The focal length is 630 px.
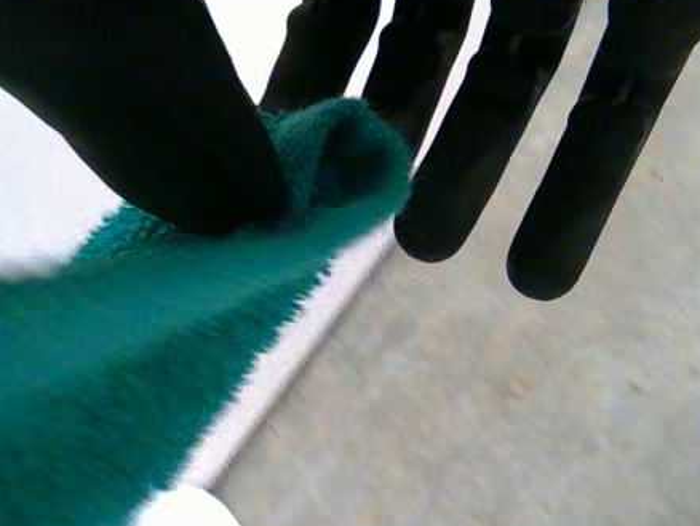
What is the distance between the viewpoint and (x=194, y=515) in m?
0.875

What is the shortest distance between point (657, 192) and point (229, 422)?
687 mm

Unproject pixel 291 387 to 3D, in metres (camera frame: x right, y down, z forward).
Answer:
(-0.094, 0.200, 1.007)

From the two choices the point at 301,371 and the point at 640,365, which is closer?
the point at 640,365

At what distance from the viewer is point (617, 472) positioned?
0.687 meters

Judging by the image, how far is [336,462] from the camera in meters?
0.897

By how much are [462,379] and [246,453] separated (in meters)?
0.379

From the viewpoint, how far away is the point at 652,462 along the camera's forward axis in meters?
0.671

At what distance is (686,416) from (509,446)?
0.667 feet

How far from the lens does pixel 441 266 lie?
951mm

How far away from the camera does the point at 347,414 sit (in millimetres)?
924

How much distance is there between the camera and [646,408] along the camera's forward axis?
0.700m

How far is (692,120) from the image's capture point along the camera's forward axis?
2.709 ft

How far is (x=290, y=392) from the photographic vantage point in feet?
3.295

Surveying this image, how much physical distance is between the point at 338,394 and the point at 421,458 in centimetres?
17.6

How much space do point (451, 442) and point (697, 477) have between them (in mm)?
286

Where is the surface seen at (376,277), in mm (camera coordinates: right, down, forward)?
(42, 23, 1011)

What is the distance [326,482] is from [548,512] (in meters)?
0.320

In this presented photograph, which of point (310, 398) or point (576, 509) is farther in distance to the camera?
point (310, 398)

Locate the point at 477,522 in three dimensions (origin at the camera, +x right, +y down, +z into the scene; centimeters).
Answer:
(15.3, 31.2, 74.9)

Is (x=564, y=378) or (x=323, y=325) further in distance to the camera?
(x=323, y=325)
